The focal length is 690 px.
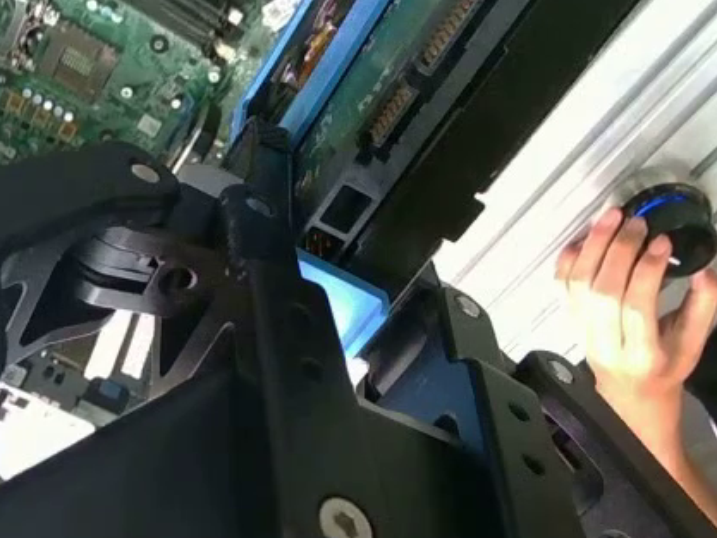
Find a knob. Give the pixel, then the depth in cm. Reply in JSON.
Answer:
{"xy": [673, 220], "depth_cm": 46.2}

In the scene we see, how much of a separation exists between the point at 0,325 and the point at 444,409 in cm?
6.5

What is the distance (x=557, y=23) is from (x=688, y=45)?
393 mm

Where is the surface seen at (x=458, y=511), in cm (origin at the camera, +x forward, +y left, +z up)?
(8.5, -1.2, -2.9)

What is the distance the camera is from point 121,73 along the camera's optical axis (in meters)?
0.409

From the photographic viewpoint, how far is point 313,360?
0.083 meters

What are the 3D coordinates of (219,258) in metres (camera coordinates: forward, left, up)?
(0.110, 0.023, 0.002)

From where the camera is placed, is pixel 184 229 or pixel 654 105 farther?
pixel 654 105

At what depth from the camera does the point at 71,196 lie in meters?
0.090

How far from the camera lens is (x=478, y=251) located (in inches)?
20.70

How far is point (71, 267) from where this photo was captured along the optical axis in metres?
0.100

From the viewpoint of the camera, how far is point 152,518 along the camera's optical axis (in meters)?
0.063

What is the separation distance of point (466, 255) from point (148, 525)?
0.477 metres

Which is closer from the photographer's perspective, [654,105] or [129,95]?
[129,95]

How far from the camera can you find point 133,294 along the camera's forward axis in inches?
4.35

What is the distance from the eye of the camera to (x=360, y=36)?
0.449 ft

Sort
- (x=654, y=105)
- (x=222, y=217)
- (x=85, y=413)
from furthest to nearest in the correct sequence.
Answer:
1. (x=654, y=105)
2. (x=85, y=413)
3. (x=222, y=217)
